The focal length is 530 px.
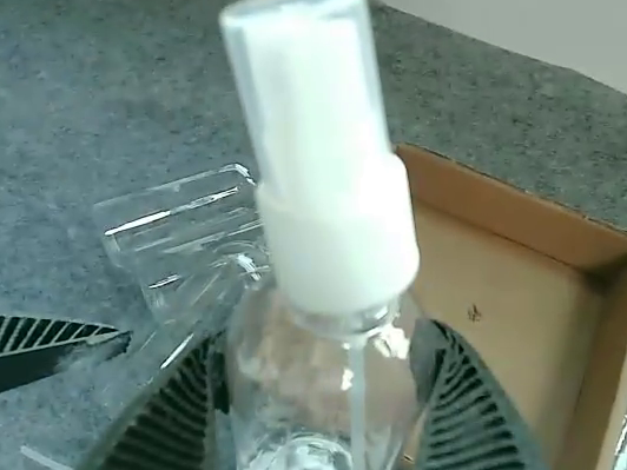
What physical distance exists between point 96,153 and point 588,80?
1.162 feet

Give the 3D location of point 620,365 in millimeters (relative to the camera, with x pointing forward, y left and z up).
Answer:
(234, -139, -59)

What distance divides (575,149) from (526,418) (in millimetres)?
193

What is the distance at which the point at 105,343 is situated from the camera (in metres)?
0.167

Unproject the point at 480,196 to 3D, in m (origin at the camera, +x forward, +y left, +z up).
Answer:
(0.298, -0.095, 0.022)

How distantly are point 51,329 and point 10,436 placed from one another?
0.134 m

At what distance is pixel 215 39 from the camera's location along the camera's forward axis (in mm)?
417

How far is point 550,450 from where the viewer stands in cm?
24.9

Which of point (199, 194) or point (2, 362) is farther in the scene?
point (199, 194)

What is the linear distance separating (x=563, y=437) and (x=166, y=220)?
24.6 cm

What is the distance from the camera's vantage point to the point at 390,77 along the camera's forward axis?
0.394 m

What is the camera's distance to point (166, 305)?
296 millimetres

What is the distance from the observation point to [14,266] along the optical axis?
311 mm

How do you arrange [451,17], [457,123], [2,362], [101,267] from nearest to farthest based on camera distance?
[2,362] → [101,267] → [457,123] → [451,17]

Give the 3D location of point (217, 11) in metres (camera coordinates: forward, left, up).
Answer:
(0.435, 0.077, 0.180)

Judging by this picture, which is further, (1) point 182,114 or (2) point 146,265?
(1) point 182,114

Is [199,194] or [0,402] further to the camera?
[199,194]

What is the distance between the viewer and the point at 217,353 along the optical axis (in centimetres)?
11.0

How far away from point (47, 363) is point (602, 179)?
330mm

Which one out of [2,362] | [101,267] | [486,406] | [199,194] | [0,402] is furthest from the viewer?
[199,194]

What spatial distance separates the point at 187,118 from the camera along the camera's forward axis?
371 mm

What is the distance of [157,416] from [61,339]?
8.5cm

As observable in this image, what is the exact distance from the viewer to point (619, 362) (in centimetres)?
23.6
